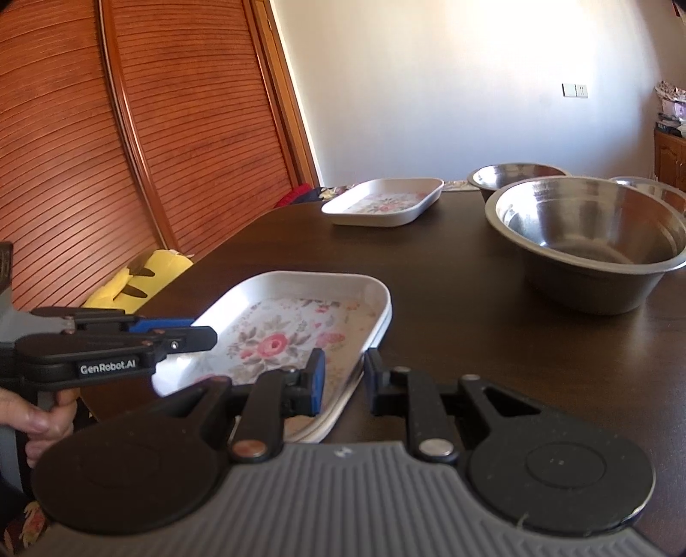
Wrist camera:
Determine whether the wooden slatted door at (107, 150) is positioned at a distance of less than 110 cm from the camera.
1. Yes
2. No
1
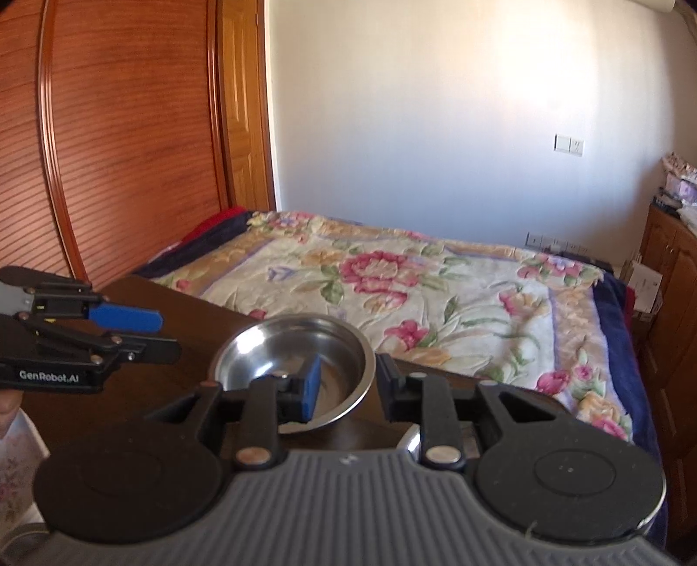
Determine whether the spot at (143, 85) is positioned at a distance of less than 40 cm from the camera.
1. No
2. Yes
1
